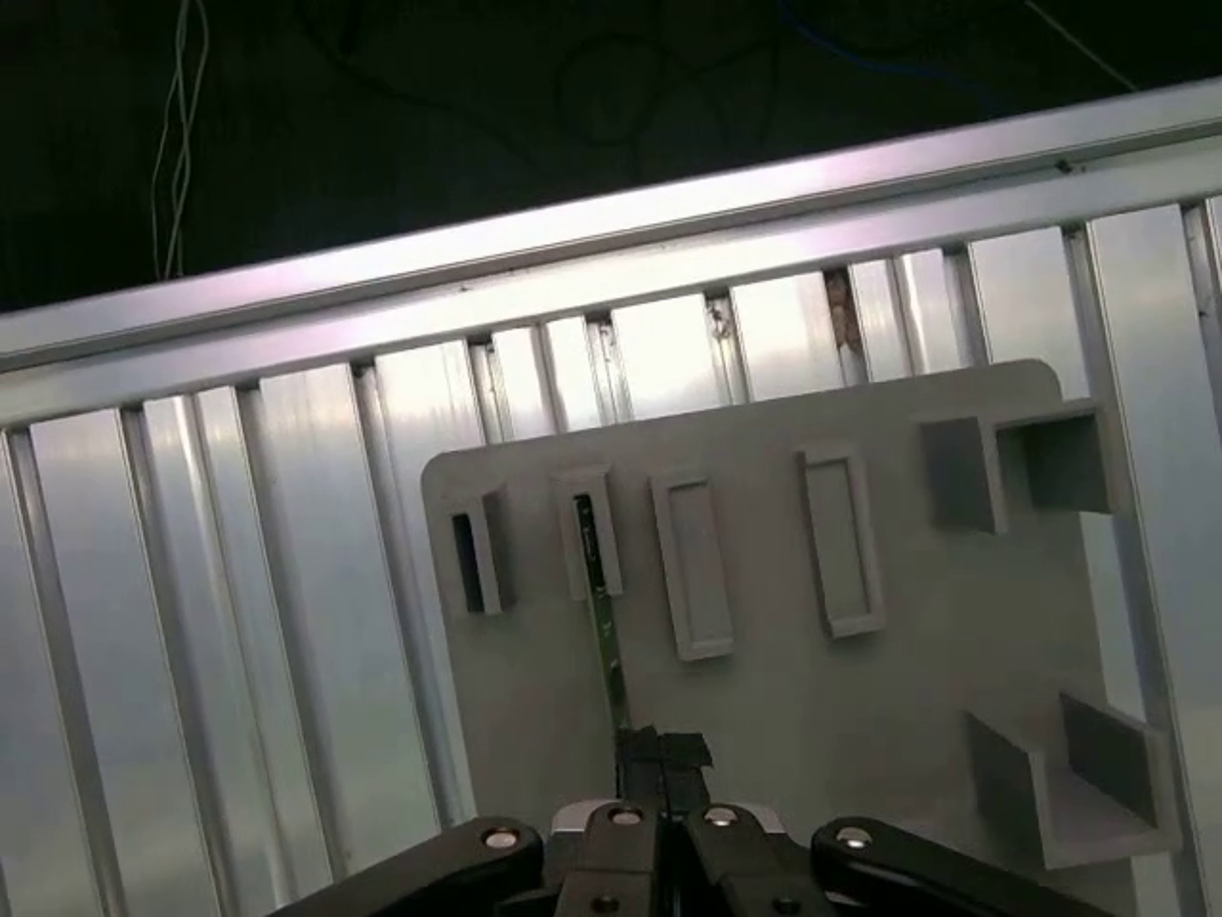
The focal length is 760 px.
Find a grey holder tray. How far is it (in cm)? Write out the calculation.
Pixel: (846, 572)
Endpoints: (461, 708), (1091, 607)
Span in pixels = √((1091 − 461)² + (708 − 607)²) = 638 px
Real span ≈ 20.6 cm
Distance from the camera = focal length × real span / span in pixels = 760 × 20.6 / 638 = 24.5 cm
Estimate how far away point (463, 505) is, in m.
0.22
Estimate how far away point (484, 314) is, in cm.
25.1
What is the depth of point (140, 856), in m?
0.25
